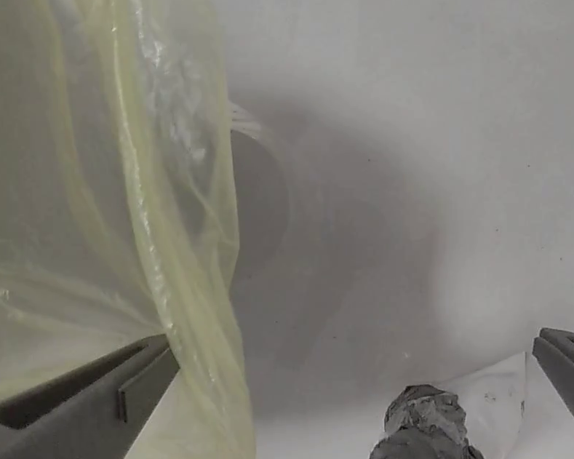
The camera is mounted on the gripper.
Comparing how far point column 441, row 364 and point column 447, row 433 are from the camera, the nearer is point column 447, row 433.
Given point column 399, row 441 and point column 234, row 58, the farther one from the lens is point column 234, row 58.
From the viewpoint of this photo, point column 387, row 123 is 11 inches away.
Point column 234, row 58 and point column 399, row 441 sit about 12 inches from each other.
A string stretched from point column 265, row 417 to point column 447, row 433 would measure 6 inches.
The depth of point column 377, row 330 is 11 inches.
